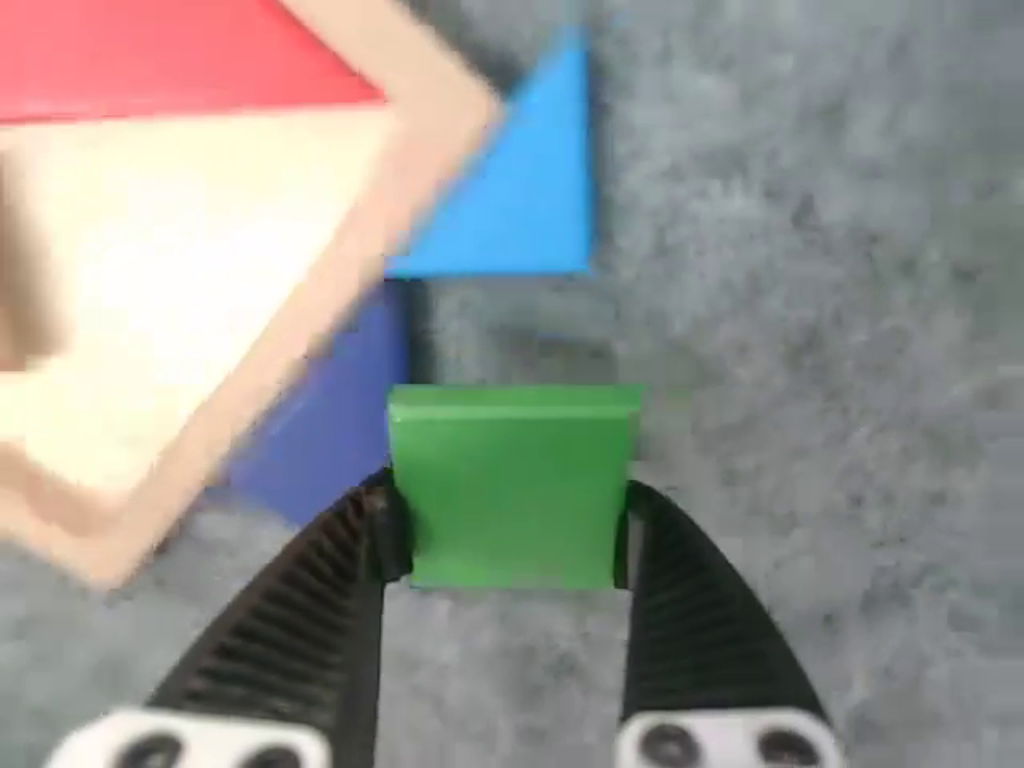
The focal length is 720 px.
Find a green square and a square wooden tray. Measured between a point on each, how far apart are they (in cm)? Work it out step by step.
Green square: at (509, 487), depth ≈ 11.4 cm
Square wooden tray: at (327, 314), depth ≈ 11.4 cm
Gap across the image ≈ 3.9 cm
Depth gap = 11.4 − 11.4 = 0.0 cm
Straight-line distance = √(gap across the image² + depth gap²) = √(3.9² + 0.0²) = 3.9 cm
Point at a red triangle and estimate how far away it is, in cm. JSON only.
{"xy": [178, 58], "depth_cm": 9.7}
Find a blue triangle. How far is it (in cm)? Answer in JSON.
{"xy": [520, 178], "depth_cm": 10.6}
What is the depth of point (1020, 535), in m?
0.140
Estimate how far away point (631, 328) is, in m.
0.124
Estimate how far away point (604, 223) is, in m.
0.116
